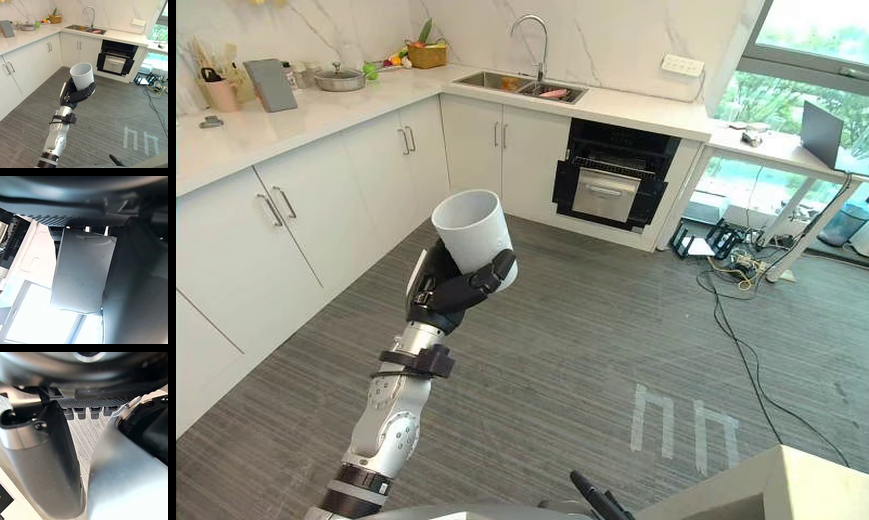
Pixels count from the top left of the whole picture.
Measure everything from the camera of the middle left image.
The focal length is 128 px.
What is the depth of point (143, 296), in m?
0.050
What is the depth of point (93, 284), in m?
0.090
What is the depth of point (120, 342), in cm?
6.2
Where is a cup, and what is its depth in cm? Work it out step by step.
Pixel: (82, 273)
Endpoints: (74, 311), (90, 233)
Size in the image = √((90 − 74)² + (311 − 233)²) = 80 px
Physical size ≈ 6.0 cm
Depth = focal length × physical size ÷ size in the image = 128 × 6.0 ÷ 80 = 9.6 cm
